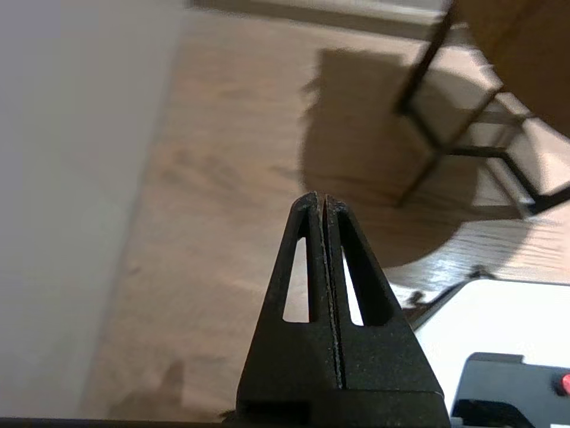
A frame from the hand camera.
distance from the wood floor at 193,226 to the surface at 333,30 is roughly 55 cm
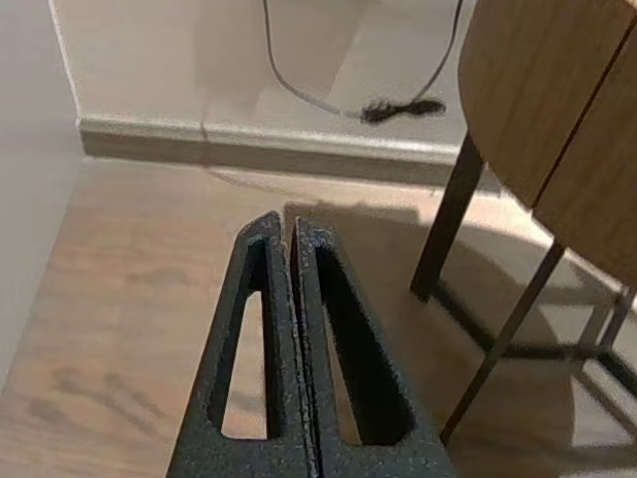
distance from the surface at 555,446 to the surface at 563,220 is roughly 47 cm
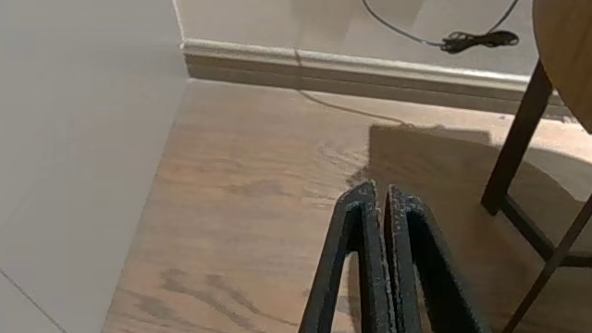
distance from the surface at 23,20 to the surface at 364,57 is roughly 53 cm
